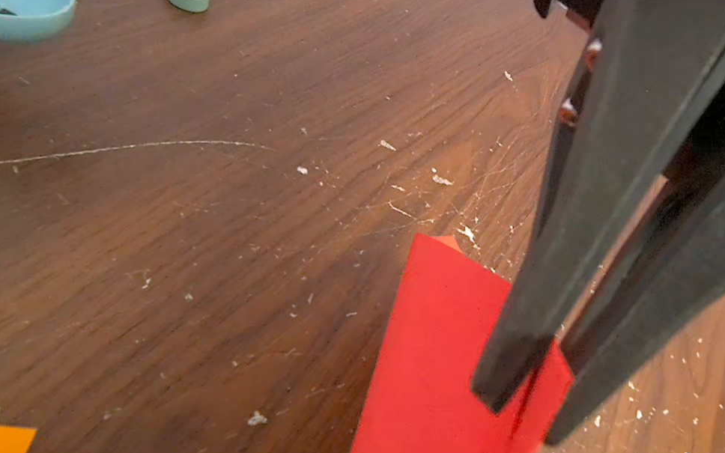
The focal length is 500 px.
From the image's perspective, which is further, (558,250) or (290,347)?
(290,347)

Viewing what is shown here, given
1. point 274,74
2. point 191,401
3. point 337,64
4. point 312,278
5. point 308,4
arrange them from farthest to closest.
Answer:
point 308,4
point 337,64
point 274,74
point 312,278
point 191,401

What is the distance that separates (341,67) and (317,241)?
13.1 centimetres

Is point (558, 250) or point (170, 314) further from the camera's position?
point (170, 314)

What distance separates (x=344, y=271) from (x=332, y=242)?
0.015 m

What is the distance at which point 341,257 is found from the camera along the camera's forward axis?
0.780 ft

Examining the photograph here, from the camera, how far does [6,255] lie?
198 mm

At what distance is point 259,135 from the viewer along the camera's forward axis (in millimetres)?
269

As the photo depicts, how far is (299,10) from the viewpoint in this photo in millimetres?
349

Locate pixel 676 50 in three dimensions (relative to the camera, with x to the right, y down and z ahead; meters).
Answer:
(0.046, -0.024, 0.067)

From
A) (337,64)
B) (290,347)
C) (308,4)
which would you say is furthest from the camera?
(308,4)

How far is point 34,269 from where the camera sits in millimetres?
198

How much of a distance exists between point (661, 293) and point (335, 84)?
0.876 feet

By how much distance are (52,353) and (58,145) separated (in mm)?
85

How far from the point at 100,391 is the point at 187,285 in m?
0.044

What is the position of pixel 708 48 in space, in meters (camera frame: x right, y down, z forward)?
(0.050, -0.024, 0.065)

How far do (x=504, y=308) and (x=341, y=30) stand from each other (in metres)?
0.303

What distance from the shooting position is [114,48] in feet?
0.898

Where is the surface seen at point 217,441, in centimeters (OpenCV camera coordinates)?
(-4.5, 6.7, 17.7)

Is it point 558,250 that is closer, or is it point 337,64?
point 558,250

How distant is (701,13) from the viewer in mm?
66

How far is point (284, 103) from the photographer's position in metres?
0.289

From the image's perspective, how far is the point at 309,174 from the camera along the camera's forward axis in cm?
26.3
